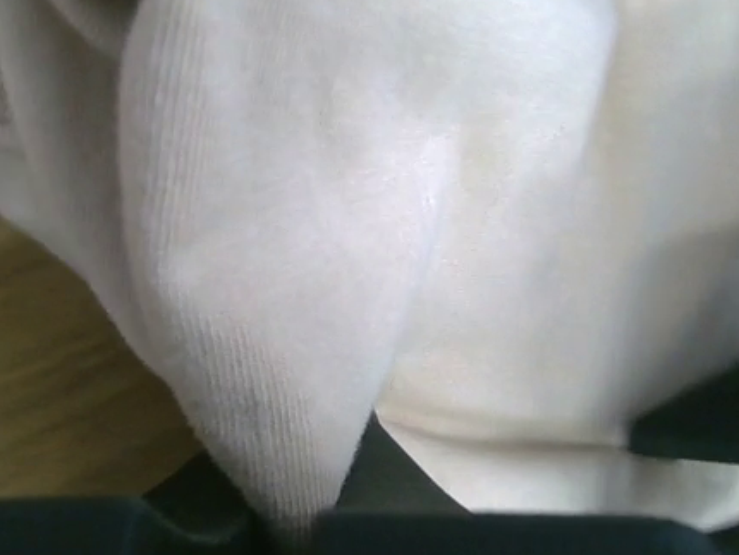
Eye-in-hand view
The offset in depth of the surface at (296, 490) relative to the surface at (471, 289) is -7.8 centimetres.
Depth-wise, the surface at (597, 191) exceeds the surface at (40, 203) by 8.8 centimetres.
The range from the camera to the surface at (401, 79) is 13.6 centimetres.
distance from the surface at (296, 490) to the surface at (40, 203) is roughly 6.0 centimetres
